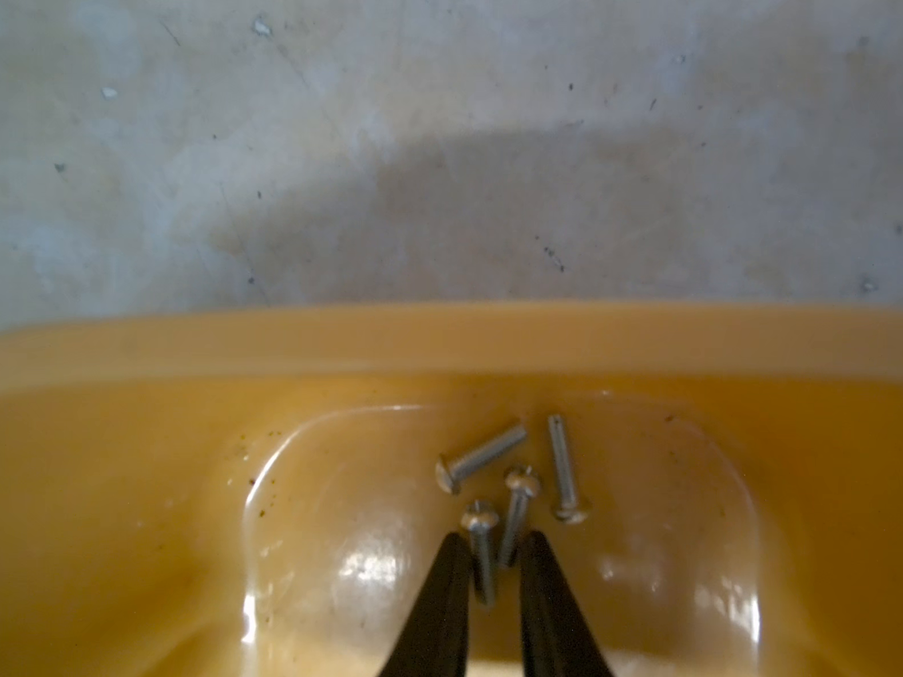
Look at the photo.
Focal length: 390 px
I can touch the yellow tray at (x=250, y=494) with my fingertips by moving 5.3 centimeters to the left, 1.6 centimeters up and 0.4 centimeters forward.
The camera sees the small silver round-headed screw at (x=479, y=521) at a depth of 8.6 centimeters.
The left/right gap between the gripper fingers and the small silver round-headed screw at (x=479, y=521) measures 0.1 centimeters to the right.
